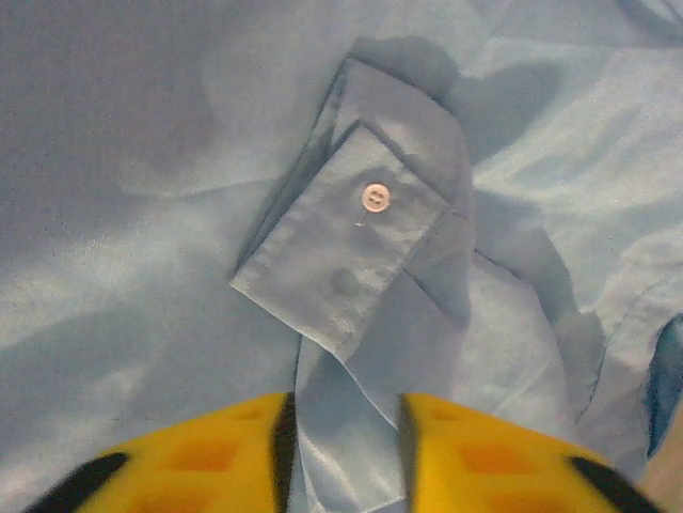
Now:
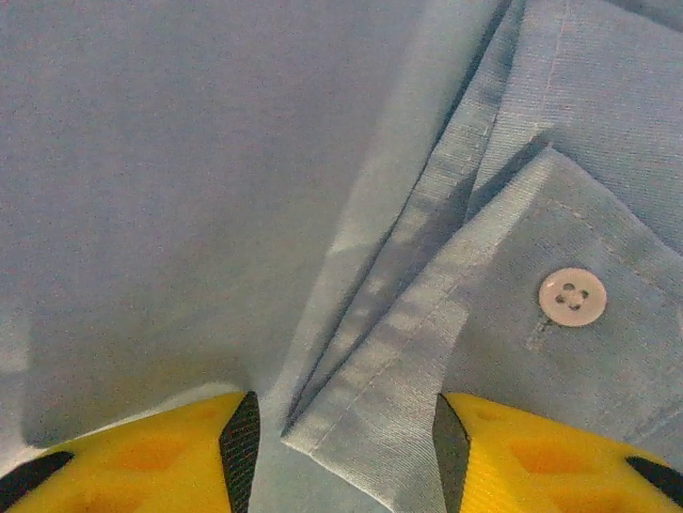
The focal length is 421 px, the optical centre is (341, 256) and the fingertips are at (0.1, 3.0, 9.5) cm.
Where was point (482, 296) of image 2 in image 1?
[337, 200]
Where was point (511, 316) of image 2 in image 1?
[349, 209]
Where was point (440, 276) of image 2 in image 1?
[316, 190]
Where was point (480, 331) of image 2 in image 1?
[336, 218]
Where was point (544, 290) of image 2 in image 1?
[364, 194]
